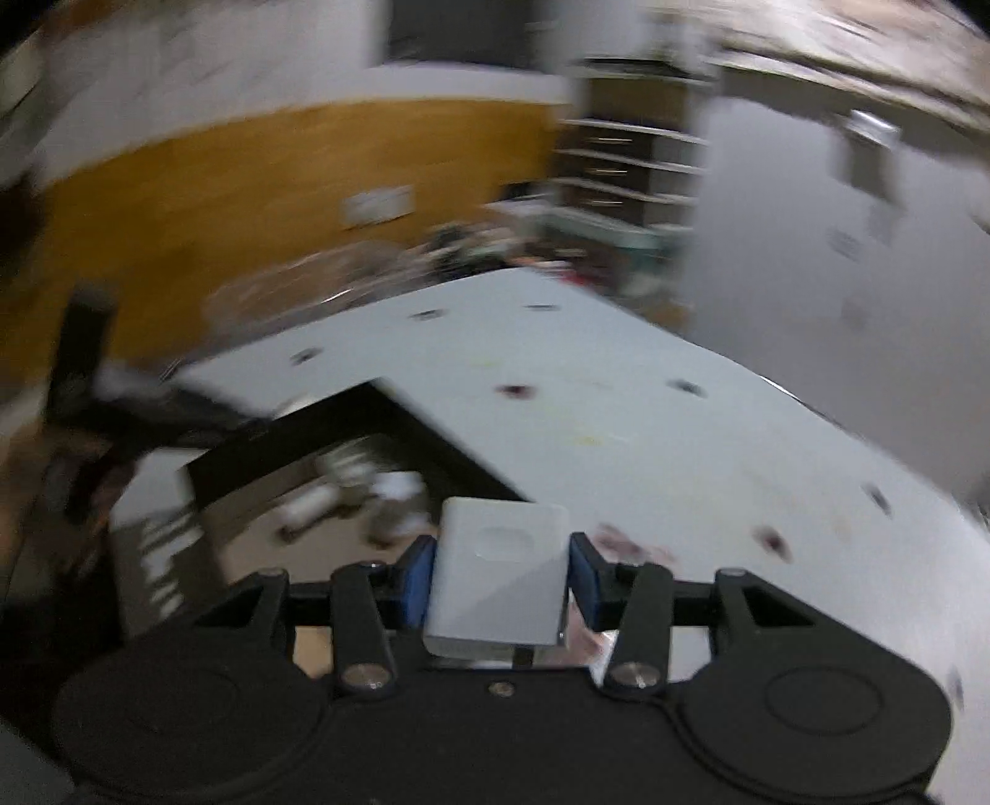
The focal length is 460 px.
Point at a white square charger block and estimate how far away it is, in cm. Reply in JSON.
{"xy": [495, 595], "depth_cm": 11.9}
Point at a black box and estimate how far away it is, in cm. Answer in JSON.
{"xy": [421, 428], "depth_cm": 33.7}
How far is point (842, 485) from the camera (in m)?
0.378
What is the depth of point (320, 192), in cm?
102.6
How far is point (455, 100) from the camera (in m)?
1.108
